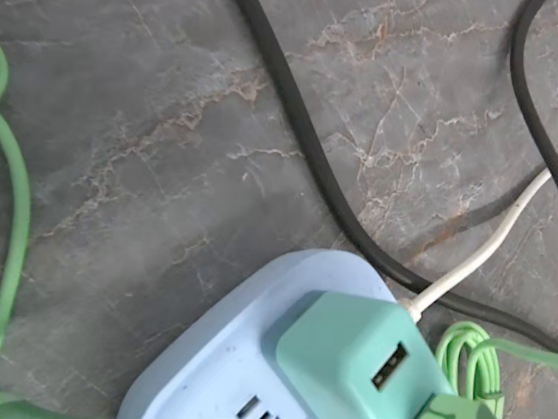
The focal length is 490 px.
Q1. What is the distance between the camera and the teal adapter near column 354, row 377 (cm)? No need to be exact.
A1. 11

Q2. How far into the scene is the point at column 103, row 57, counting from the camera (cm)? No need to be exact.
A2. 17

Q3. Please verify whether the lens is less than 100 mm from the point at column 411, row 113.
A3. no

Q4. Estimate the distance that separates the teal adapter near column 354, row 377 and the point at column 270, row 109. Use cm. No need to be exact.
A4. 11

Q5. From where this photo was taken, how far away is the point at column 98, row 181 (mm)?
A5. 168

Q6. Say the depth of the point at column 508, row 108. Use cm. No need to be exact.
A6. 25

